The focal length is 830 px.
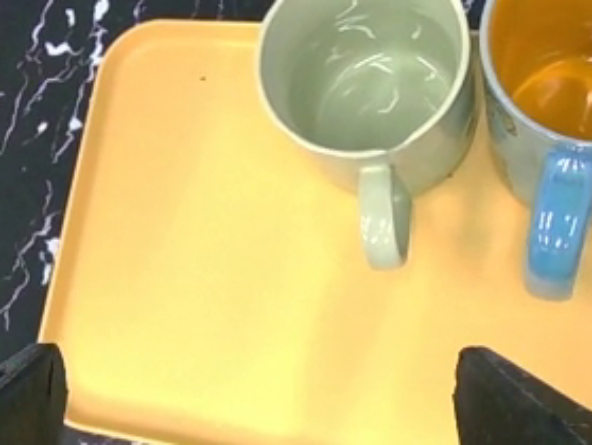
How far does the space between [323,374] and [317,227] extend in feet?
0.235

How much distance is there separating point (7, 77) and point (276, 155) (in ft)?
0.581

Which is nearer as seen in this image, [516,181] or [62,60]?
[516,181]

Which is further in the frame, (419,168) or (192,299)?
(192,299)

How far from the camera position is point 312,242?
1.344 ft

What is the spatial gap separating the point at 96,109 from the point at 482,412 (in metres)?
0.361

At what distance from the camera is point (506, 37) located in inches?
12.67

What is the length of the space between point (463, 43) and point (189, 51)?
18.0cm

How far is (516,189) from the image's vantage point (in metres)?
0.369

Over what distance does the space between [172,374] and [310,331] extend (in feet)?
0.240

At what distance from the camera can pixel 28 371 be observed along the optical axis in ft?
0.416

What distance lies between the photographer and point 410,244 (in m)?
0.397

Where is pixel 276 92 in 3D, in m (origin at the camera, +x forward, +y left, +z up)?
(0.353, 0.008, 0.055)

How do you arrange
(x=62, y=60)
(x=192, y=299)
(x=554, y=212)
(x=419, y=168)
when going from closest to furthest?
(x=554, y=212) → (x=419, y=168) → (x=192, y=299) → (x=62, y=60)

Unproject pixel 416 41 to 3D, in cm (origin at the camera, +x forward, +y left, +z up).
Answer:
(39.3, -5.6, 8.4)

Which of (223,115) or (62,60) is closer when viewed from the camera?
(223,115)

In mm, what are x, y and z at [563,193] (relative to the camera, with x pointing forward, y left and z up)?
(285, -90, 9)

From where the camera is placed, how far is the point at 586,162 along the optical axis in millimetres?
283

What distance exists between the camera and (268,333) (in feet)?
1.325

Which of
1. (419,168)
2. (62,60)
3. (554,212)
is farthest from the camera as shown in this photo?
(62,60)

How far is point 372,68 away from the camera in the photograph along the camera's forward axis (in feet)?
1.361

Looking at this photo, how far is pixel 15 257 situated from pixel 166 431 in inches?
5.23

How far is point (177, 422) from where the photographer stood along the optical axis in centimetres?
40.4
